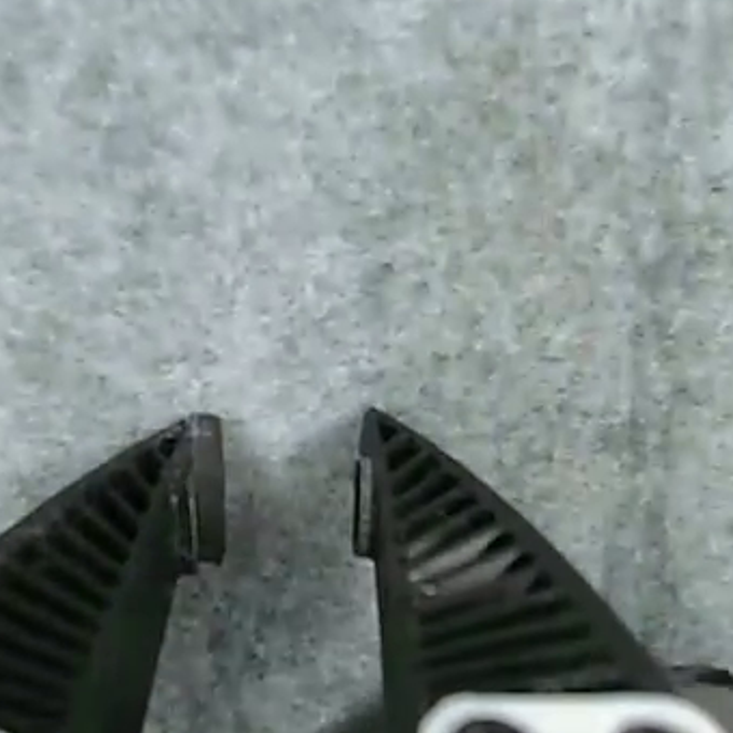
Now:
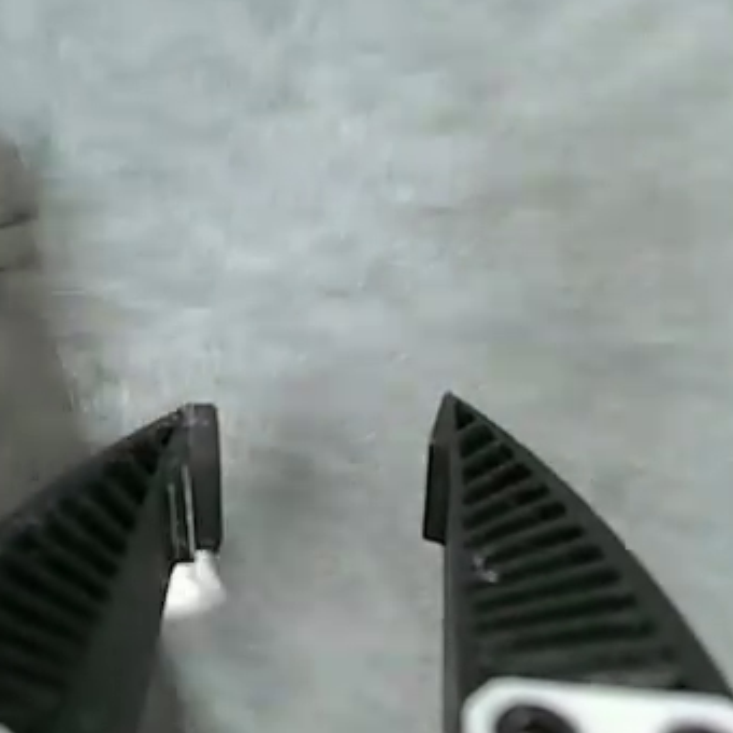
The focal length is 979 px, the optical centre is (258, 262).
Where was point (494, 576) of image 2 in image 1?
on the gripper
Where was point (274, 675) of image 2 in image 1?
out of view
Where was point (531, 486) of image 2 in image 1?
on the gripper
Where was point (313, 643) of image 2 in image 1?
out of view
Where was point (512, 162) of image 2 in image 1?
out of view
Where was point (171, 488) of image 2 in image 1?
on the gripper
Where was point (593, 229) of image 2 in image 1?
out of view
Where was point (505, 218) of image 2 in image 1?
out of view
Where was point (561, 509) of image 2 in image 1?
on the gripper
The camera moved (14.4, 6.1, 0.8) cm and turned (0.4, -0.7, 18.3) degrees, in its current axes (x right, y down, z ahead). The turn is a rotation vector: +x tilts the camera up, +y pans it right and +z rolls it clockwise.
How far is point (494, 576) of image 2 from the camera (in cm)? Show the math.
Match in image 1: it moves with the camera, so can't triangulate
Depth ≈ 9.3 cm
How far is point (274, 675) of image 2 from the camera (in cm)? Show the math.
Match in image 1: out of view, so can't triangulate
Depth ≈ 18.0 cm
